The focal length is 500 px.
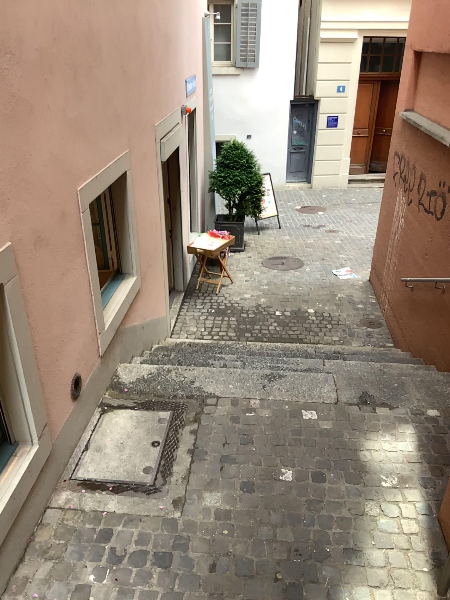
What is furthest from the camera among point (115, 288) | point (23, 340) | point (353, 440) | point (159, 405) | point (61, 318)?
point (115, 288)

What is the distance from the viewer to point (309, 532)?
8.58ft

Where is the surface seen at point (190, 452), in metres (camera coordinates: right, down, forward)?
(-0.22, 1.01, 3.17)

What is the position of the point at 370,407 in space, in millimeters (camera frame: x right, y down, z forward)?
(1043, 816, 3564)

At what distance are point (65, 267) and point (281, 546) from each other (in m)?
1.90

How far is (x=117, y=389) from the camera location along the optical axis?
149 inches

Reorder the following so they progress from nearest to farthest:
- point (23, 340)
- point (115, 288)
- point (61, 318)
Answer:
point (23, 340), point (61, 318), point (115, 288)

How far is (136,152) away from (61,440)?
8.15 ft

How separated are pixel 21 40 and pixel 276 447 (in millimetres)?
2652

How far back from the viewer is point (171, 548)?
252cm

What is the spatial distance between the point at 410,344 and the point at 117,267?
2542 millimetres

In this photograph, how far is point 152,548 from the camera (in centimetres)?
252

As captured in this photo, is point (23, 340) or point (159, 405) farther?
point (159, 405)

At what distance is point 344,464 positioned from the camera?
3.06 meters

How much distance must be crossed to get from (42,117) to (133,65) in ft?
6.40

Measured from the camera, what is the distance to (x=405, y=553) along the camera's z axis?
249 cm

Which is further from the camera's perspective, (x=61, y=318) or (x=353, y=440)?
(x=353, y=440)

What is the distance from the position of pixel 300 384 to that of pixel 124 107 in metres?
2.56

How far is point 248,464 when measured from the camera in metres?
3.07

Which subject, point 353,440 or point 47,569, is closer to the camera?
point 47,569

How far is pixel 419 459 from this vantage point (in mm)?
3078

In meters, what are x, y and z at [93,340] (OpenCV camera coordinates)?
(-0.90, 0.32, 3.44)

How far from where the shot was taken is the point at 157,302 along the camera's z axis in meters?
4.81
